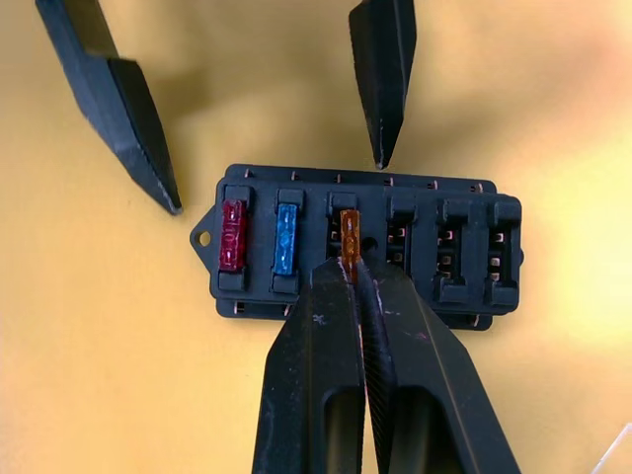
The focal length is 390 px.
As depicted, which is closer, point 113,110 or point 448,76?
point 113,110

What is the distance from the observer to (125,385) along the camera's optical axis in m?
0.131

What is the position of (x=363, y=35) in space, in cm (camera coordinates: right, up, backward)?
(1.4, 6.2, -11.7)

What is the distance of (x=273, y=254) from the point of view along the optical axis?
0.120m

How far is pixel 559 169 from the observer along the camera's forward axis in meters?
0.147

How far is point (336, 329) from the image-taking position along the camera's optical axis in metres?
0.066

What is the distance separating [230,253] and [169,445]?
7.2 centimetres

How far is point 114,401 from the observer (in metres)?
0.131

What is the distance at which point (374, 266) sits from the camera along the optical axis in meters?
0.088

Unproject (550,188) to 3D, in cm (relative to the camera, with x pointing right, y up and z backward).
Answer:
(8.9, 1.8, -14.6)

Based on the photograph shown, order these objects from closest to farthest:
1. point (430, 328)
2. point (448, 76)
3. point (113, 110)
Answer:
point (430, 328) < point (113, 110) < point (448, 76)

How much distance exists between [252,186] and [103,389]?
0.087 meters

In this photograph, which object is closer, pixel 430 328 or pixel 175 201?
pixel 430 328

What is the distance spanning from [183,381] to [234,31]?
129mm

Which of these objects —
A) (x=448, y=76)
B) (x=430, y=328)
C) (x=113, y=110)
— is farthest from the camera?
(x=448, y=76)

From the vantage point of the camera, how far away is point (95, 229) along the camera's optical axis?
0.441 ft

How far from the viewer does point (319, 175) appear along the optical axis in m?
0.133

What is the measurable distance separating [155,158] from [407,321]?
94mm

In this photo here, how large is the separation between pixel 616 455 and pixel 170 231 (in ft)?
0.584

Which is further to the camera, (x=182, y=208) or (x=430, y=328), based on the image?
(x=182, y=208)

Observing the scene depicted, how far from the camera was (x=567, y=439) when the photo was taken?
137mm

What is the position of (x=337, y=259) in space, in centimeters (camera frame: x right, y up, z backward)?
(0.5, -0.6, -9.8)

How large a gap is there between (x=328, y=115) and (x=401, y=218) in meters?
0.051
